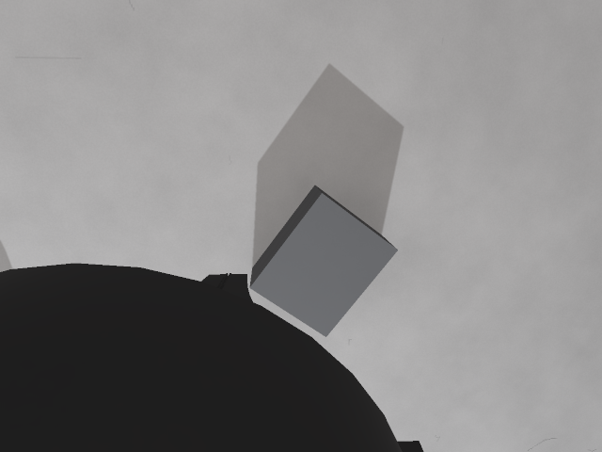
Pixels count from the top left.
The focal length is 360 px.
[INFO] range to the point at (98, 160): 188 mm
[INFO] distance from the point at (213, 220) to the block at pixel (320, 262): 65 mm
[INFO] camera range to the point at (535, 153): 207 mm
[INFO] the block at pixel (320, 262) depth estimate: 182 mm
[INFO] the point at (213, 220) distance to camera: 201 mm
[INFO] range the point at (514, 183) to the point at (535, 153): 20 mm
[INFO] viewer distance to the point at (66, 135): 184 mm
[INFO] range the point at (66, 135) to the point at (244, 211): 96 mm
